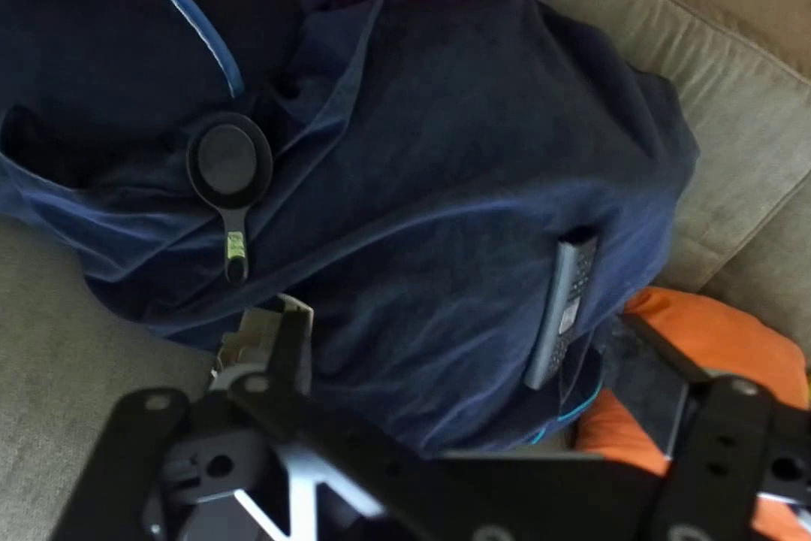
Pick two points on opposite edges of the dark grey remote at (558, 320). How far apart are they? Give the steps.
Real span ≈ 18.7 cm
Edge pixels: (542, 386), (582, 227)
Apparent span = √((582 − 542)² + (386 − 227)²) = 164 px
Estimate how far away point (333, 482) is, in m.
0.087
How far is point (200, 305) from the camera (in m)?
0.561
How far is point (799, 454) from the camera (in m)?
0.111
